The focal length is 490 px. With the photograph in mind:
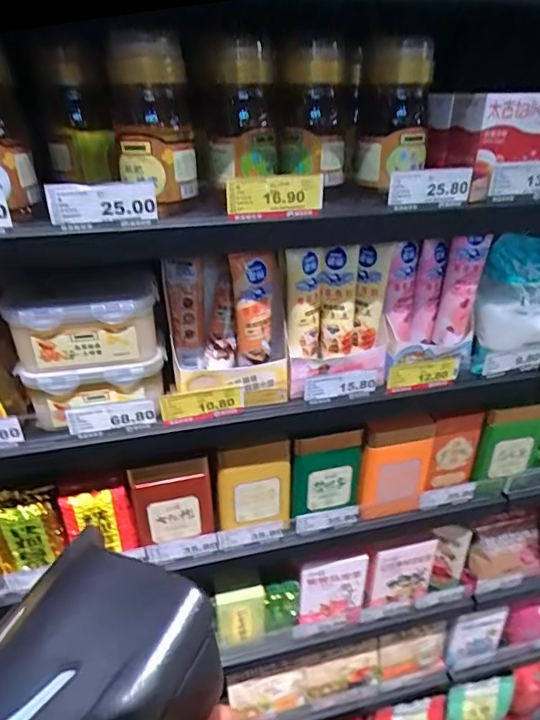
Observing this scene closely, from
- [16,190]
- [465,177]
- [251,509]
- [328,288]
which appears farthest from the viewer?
[251,509]

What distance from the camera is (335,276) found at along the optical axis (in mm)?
550

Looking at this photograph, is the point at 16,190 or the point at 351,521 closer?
the point at 16,190

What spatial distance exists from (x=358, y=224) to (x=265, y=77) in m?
0.163

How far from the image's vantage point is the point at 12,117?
1.456 ft

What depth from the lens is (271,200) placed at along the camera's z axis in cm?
45.1

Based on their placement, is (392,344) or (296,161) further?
(392,344)

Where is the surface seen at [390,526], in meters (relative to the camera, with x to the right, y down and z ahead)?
(0.177, 0.245, 0.719)

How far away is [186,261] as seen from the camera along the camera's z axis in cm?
53.2

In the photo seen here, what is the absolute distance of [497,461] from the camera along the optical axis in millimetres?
726

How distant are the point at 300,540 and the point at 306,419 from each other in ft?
0.664

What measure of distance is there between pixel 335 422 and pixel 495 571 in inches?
20.20

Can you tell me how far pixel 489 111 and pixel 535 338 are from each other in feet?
0.952

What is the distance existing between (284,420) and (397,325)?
182mm

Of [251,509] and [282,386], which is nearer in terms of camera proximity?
[282,386]

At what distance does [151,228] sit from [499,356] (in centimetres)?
45.6

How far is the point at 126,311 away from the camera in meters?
0.488

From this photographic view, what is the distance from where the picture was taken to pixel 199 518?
643mm

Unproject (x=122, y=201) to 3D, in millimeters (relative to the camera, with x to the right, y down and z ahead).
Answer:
(-128, -138, 426)

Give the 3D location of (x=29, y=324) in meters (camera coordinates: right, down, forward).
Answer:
(-0.231, -0.034, 0.470)

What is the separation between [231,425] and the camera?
0.561m

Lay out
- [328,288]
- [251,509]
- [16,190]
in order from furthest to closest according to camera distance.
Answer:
[251,509], [328,288], [16,190]

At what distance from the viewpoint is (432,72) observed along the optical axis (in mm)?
477
